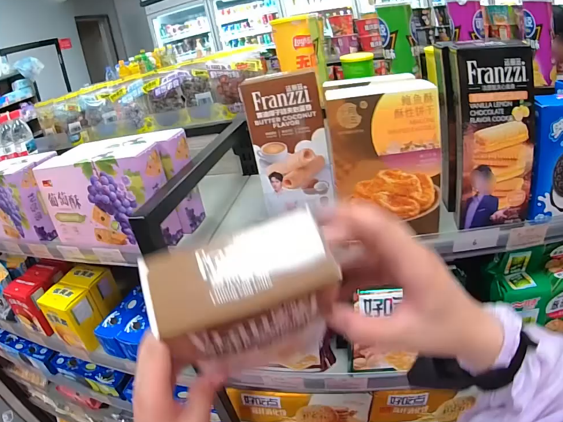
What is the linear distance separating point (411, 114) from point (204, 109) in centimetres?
62.9

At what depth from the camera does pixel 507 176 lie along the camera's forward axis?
31.2 cm

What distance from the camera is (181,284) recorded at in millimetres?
157

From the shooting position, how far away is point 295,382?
0.43m

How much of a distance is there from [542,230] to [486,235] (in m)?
0.08

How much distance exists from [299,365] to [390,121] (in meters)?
0.32

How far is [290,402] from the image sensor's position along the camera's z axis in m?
0.49

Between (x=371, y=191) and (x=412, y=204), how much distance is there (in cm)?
4.8

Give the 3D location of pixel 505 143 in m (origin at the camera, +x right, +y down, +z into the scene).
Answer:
(0.227, -0.058, 0.299)

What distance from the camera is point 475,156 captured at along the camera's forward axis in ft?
1.04

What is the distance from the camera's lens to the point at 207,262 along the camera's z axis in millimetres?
160

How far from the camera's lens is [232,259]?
160 mm

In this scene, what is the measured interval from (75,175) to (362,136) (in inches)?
13.66

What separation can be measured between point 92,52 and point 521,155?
4174 mm

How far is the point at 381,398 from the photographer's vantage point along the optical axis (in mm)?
468

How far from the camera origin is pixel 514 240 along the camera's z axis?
1.110 feet

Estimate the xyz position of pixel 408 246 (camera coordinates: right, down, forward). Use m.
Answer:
(0.073, 0.021, 0.194)

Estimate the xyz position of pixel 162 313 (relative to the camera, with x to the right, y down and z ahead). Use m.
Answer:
(-0.053, 0.048, 0.150)
